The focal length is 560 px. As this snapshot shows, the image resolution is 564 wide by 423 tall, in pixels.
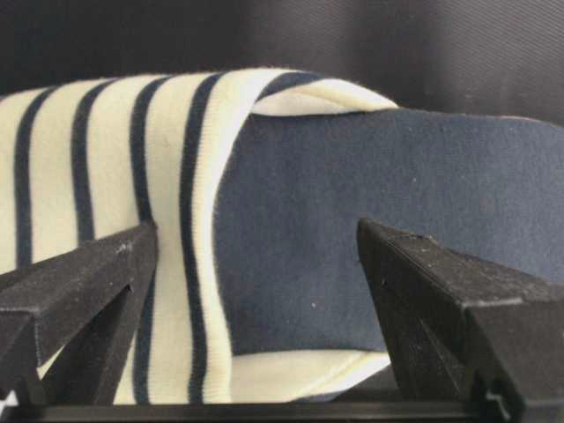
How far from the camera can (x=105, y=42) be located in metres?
0.207

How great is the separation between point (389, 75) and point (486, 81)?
1.33 inches

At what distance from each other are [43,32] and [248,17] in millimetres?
78

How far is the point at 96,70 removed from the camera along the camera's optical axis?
208 millimetres

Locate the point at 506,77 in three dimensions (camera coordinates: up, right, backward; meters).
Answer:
(0.045, 0.081, -0.194)

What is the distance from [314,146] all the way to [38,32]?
0.385ft

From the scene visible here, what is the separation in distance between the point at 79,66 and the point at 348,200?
114 millimetres

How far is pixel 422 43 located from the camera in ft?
0.641

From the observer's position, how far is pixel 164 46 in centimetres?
20.5

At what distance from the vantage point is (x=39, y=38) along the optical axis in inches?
8.24

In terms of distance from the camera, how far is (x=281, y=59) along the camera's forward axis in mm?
201

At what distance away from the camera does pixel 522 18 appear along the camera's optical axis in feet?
0.627

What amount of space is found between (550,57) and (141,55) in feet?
0.474

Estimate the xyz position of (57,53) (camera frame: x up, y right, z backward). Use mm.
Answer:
(58, -80, -209)

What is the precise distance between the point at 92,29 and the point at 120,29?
0.010m

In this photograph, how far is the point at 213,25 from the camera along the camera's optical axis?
0.202 metres

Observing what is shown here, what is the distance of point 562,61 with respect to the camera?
7.55 inches

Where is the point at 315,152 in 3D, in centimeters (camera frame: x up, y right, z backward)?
(1.7, 1.3, -17.0)
